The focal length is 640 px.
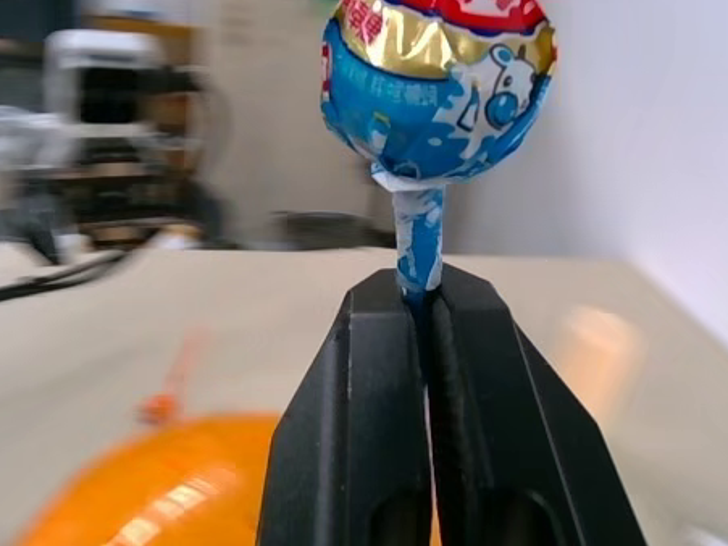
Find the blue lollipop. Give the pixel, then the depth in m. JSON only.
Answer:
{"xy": [436, 68], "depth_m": 0.075}

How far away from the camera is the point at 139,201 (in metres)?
0.334

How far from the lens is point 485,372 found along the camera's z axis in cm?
7.1

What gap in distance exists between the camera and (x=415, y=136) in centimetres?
7.7

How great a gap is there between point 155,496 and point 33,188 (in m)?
0.194

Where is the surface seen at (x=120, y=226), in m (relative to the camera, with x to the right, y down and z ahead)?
(-0.128, -0.025, 0.337)

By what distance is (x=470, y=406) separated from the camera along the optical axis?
68mm

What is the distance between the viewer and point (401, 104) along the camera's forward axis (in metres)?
0.076

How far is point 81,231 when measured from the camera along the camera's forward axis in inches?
13.18

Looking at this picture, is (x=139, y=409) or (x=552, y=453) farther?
(x=139, y=409)

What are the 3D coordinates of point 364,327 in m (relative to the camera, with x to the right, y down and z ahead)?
(0.000, 0.006, 0.077)

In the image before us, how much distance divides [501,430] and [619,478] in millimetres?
12

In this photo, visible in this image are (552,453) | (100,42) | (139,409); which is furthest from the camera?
(139,409)

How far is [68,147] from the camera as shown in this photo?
0.321 meters

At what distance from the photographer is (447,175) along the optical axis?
80 millimetres

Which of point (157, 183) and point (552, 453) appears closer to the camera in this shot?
point (552, 453)

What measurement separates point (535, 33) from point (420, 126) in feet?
0.063

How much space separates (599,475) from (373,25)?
0.188ft
